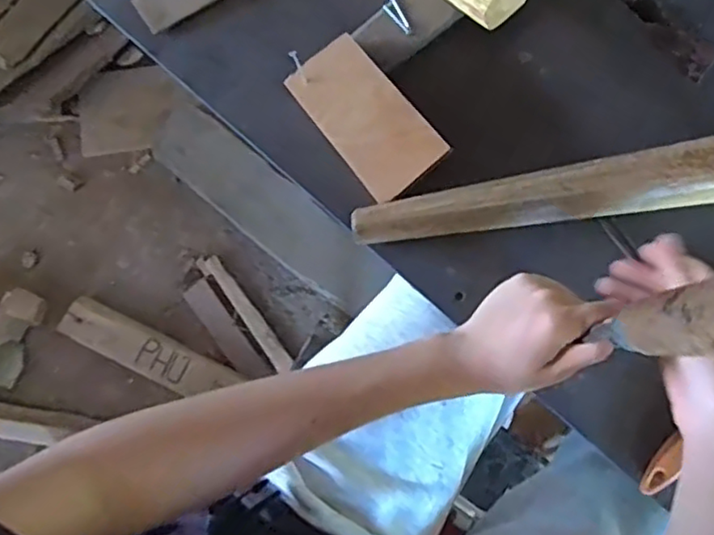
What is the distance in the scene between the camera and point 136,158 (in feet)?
4.42

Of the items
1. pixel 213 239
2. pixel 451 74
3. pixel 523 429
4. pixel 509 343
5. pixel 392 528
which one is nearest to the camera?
pixel 509 343

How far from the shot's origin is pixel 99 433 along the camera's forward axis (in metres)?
0.40

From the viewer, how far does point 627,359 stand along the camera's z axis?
47.7cm

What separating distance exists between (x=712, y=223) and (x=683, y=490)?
21.9cm

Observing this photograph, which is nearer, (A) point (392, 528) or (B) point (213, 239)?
(A) point (392, 528)

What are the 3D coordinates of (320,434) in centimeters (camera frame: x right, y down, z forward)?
(-1.9, 10.1, 41.9)

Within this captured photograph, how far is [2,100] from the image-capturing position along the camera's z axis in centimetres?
133.4

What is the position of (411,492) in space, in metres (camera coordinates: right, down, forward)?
(0.044, 0.164, 0.492)

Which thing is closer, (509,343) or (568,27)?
(509,343)

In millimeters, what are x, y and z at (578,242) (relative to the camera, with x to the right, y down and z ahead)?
(175, -20, 486)

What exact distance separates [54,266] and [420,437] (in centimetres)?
102.8

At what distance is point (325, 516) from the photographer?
1.565 feet

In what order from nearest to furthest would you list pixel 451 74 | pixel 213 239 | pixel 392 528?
1. pixel 392 528
2. pixel 451 74
3. pixel 213 239

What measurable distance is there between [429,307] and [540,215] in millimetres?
114

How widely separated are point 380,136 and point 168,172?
0.92 metres

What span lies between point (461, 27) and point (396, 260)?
0.682 ft

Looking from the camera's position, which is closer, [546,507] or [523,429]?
[546,507]

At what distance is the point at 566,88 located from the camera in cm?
53.1

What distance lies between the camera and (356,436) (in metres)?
0.49

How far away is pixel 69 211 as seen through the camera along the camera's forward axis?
135.0 centimetres

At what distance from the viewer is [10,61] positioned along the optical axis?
1311mm

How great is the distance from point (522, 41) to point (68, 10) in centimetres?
107.4
